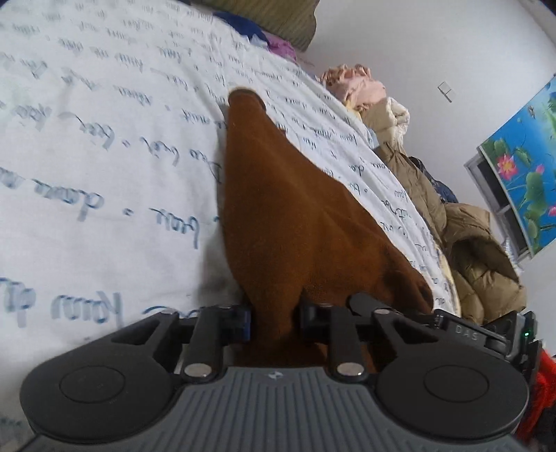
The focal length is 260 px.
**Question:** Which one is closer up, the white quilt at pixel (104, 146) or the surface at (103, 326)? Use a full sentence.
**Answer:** Out of the white quilt at pixel (104, 146) and the surface at (103, 326), closest to the camera is the surface at (103, 326).

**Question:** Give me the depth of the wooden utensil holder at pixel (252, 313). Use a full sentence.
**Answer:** I don't see any wooden utensil holder in this image.

